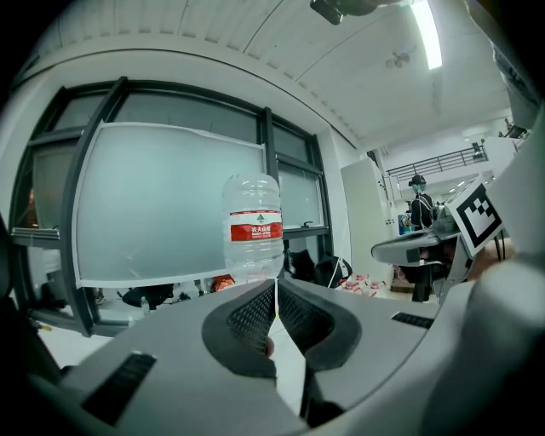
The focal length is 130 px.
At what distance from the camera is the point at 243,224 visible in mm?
415

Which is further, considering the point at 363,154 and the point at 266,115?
the point at 363,154

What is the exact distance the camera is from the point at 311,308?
0.224 ft

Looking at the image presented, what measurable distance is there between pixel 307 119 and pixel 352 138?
1.342 m

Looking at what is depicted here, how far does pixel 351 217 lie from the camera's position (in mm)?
1456

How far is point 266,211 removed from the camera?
440 millimetres

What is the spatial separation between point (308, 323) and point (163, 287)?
3.882ft

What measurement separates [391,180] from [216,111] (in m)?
2.695

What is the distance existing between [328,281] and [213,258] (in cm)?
111.0

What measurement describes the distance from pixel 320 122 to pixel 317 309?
214.9 centimetres

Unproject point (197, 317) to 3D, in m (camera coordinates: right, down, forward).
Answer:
(-0.042, 0.054, 0.053)

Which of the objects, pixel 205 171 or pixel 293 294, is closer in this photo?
pixel 293 294

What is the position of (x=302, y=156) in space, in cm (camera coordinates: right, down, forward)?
(39.2, -87.3, 171.9)

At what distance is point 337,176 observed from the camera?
62.45 inches

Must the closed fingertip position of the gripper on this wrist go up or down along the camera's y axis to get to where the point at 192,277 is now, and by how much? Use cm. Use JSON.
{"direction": "down", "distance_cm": 36.8}

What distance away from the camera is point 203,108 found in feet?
3.128

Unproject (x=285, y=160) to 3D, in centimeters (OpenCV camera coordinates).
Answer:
(11.3, -61.2, 131.7)

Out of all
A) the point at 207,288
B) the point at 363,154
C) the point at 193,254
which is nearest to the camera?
the point at 193,254

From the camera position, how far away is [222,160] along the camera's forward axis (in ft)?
3.245

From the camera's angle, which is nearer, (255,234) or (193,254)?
(255,234)

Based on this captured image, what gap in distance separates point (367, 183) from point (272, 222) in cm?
142.0

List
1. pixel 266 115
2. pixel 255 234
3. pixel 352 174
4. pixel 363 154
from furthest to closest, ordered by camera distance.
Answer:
pixel 363 154
pixel 352 174
pixel 266 115
pixel 255 234

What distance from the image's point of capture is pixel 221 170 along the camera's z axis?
97.9 centimetres

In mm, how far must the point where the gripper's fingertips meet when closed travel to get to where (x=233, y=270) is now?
381

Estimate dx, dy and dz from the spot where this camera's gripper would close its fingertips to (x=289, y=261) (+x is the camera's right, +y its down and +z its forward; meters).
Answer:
(0.181, 0.520, 1.489)

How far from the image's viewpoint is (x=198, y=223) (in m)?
0.845

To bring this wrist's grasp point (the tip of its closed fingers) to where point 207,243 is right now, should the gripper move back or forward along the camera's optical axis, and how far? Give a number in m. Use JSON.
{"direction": "forward", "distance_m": 0.757}
